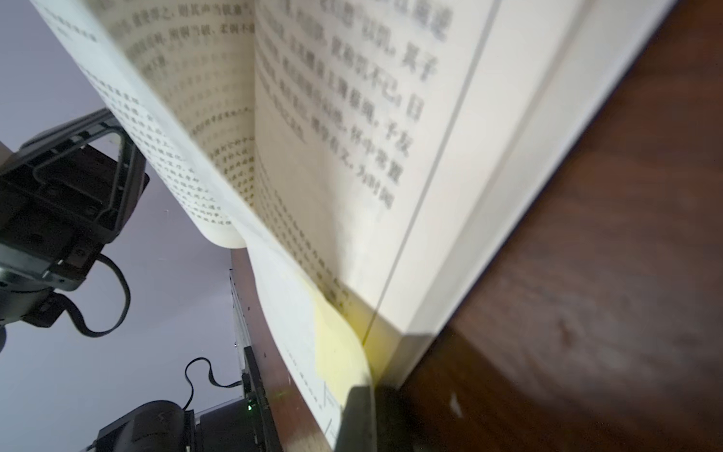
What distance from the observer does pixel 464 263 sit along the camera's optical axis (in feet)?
0.214

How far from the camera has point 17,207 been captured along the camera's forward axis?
200 mm

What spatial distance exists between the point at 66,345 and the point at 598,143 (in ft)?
2.594

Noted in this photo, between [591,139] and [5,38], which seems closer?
[591,139]

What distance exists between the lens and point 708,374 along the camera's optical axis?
0.125 feet

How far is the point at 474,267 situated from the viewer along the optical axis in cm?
6.4

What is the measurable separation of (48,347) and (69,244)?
0.514m

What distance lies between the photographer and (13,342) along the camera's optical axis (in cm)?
53.5

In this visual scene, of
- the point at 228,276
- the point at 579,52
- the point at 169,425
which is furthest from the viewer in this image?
the point at 228,276

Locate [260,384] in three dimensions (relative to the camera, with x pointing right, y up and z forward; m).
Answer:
(-0.119, -0.172, 0.386)

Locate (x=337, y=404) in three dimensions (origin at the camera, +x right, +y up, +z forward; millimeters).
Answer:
(-9, -65, 130)

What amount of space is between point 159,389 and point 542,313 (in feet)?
2.737

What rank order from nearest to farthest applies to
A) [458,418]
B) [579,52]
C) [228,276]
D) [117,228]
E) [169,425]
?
[579,52]
[458,418]
[117,228]
[169,425]
[228,276]

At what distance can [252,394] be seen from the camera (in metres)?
0.394

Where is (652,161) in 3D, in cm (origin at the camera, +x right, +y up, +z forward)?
(3.5, 0.7, 3.9)

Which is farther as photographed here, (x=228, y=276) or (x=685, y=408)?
(x=228, y=276)

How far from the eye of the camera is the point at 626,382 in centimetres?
4.5

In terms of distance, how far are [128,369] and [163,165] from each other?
67.1 cm

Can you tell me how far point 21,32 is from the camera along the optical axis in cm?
39.4

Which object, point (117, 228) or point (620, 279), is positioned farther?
point (117, 228)

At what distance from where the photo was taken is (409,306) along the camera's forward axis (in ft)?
0.276

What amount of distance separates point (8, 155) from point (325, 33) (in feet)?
0.878

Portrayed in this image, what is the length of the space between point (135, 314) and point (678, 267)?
73.5 cm
